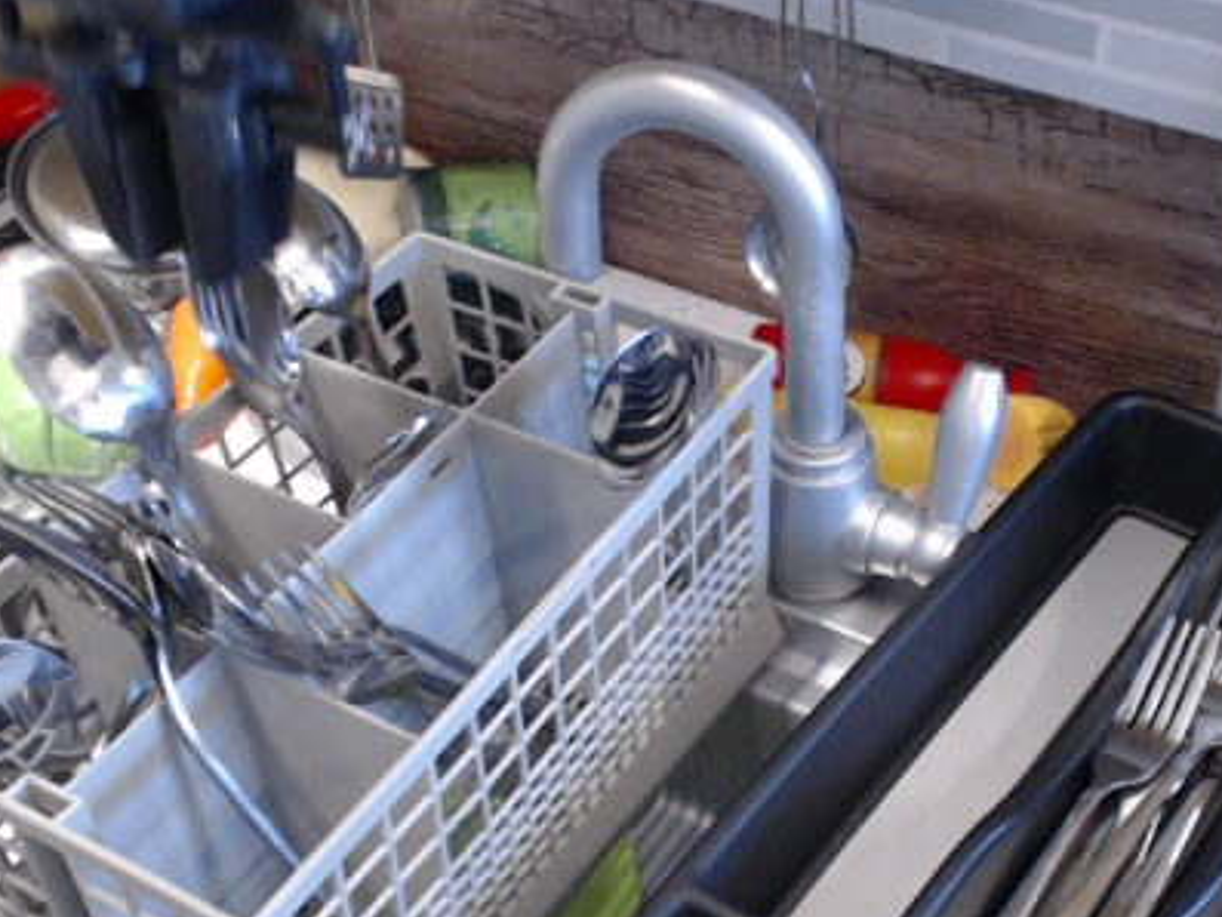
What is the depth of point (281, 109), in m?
0.417
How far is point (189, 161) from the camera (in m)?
0.424
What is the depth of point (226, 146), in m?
0.419
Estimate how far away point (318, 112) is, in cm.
41.5
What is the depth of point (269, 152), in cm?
43.3
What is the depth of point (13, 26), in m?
0.439
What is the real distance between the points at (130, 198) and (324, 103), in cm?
6.5
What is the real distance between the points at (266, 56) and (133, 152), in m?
0.046
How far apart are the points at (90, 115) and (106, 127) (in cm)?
0.4
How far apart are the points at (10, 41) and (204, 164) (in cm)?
6.2
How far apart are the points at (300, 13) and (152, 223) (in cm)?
7.4
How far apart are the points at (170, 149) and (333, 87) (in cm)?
6.6
